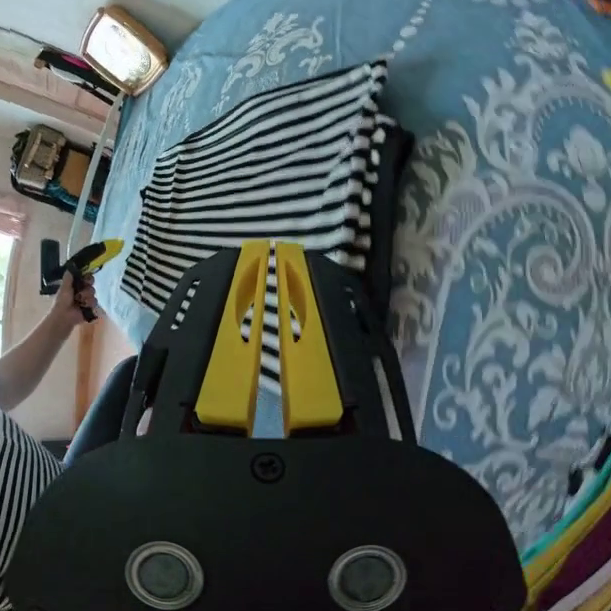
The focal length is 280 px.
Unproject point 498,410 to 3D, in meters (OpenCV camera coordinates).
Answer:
(0.137, 0.079, 0.171)

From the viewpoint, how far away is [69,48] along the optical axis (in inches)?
24.47

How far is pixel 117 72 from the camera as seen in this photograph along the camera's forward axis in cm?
77.2

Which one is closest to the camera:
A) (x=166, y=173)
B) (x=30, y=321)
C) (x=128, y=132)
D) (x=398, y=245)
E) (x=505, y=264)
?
(x=505, y=264)

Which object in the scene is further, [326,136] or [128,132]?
[128,132]

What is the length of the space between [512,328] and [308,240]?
197 millimetres

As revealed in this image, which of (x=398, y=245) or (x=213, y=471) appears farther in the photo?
(x=398, y=245)

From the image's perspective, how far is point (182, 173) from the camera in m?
0.49

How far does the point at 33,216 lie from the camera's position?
2062mm

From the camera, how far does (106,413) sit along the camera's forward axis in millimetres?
456

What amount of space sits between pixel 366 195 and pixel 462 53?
187 millimetres

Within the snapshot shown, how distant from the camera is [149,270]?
52.2 cm

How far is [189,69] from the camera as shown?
0.58 m

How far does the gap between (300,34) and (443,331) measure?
0.48 m

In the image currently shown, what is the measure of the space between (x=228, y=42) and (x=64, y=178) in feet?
8.08

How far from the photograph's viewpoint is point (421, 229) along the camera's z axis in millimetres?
218

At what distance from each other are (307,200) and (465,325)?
0.20 meters

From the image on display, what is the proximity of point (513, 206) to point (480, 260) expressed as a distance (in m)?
0.05

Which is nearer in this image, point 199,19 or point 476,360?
point 476,360

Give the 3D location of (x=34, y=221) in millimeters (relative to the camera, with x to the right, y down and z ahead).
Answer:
(-3021, -789, 2090)

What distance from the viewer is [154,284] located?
0.50 meters

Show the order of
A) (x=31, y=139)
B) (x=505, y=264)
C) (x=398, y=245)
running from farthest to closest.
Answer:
(x=31, y=139) → (x=398, y=245) → (x=505, y=264)

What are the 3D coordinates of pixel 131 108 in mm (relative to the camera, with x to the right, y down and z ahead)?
(-812, -900, 927)
